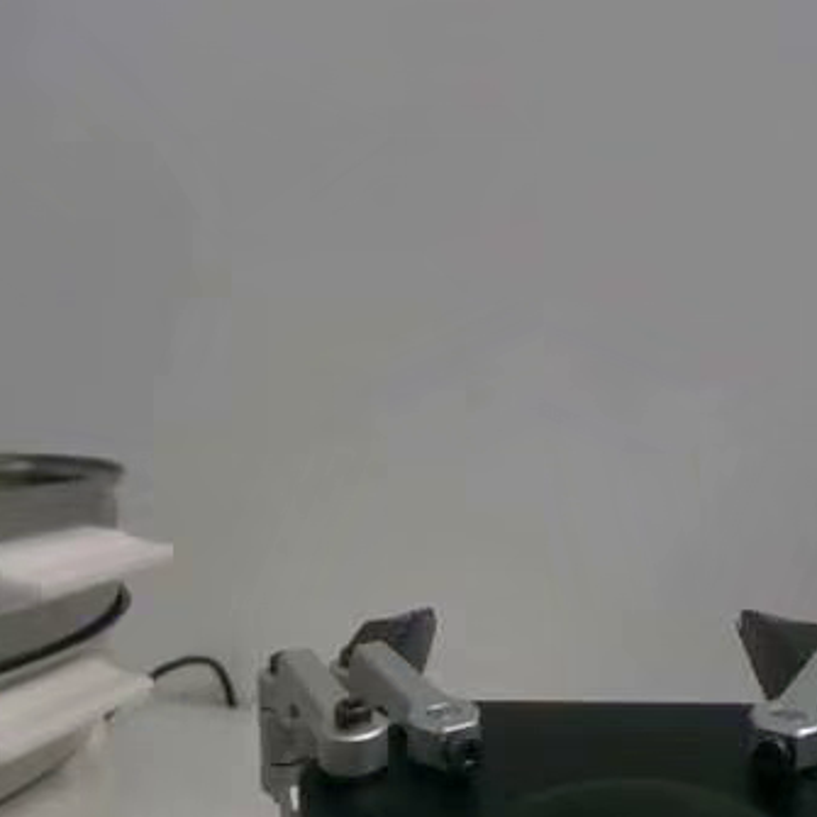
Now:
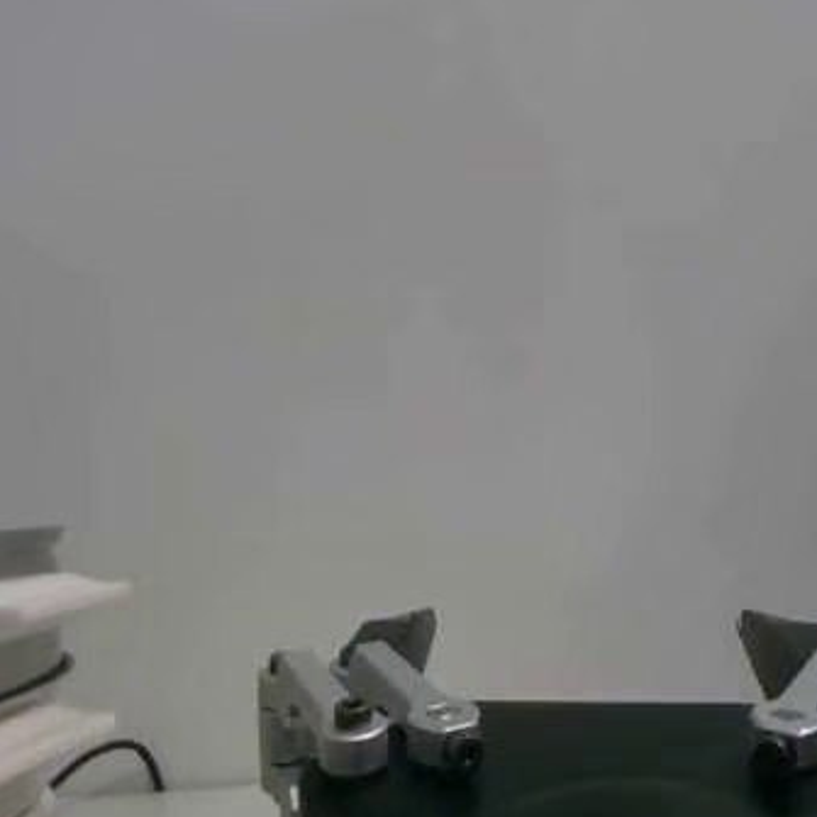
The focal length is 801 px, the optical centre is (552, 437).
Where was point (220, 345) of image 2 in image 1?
[319, 269]
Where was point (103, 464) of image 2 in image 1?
[199, 381]
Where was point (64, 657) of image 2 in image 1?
[119, 596]
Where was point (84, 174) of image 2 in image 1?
[196, 75]
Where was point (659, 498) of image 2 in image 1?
[769, 487]
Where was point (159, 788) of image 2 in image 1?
[231, 703]
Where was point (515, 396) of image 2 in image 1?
[623, 356]
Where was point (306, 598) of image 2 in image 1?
[383, 542]
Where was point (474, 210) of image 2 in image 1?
[599, 142]
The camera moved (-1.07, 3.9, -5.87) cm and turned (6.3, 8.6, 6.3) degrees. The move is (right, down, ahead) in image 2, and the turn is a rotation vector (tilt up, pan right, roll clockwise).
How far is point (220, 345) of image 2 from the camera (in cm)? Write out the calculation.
Match in image 1: (319, 269)
Lens distortion: small
Corrected for the turn = (319, 269) rotated by (-6.3, -8.6, -6.3) degrees = (173, 386)
Shift in x = 173 - 220 = -47 px
Pixels from centre = 173 - 552 = -379 px
Depth = (focal length · move right - pixels from centre · move ahead) / shift = (801 · (-1.07) - (-379) · (-5.87)) / (-47) = (-857.07 - 2224.73) / (-47) = -3081.8 / (-47) = 65.6 cm
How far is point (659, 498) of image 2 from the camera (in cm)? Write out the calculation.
Match in image 1: (769, 487)
Lens distortion: small
Corrected for the turn = (769, 487) rotated by (-6.3, -8.6, -6.3) degrees = (655, 556)
Shift in y = 556 - 498 = 58 px
Pixels from centre = 556 - 437 = 119 px
Depth = (focal length · move down - pixels from centre · move ahead) / shift = (801 · 3.9 - 119 · (-5.87)) / 58 = (3123.9 - (-698.53)) / 58 = 3822.43 / 58 = 65.9 cm
